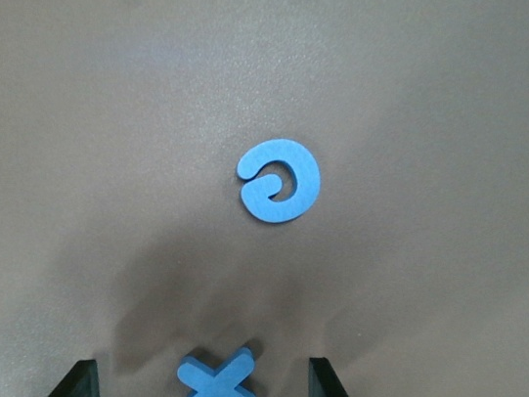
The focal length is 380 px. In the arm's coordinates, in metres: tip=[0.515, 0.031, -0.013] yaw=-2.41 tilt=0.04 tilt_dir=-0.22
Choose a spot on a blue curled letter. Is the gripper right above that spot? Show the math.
Blue curled letter: pixel (279, 180)
Where the gripper would land: (204, 366)
Gap right in the picture: about 0.030 m
Gap up in the picture: about 0.079 m
Picture right, in the arm's axes = (cos(yaw), sin(yaw)) = (cos(-2.41), sin(-2.41)) = (-0.744, -0.668)
Picture up, in the arm's axes = (-sin(yaw), cos(yaw)) = (0.668, -0.744)
Move = gap right * picture right + gap up * picture up = 0.030 * (-0.744, -0.668) + 0.079 * (0.668, -0.744) = (0.030, -0.079) m
Target = tip + move = (0.515, 0.031) + (0.030, -0.079) = (0.545, -0.048) m
Length of the move = sqrt(0.030^2 + (-0.079)^2) = 0.085 m
Lined up (within 0.02 m)? 0.085 >= 0.02, so no
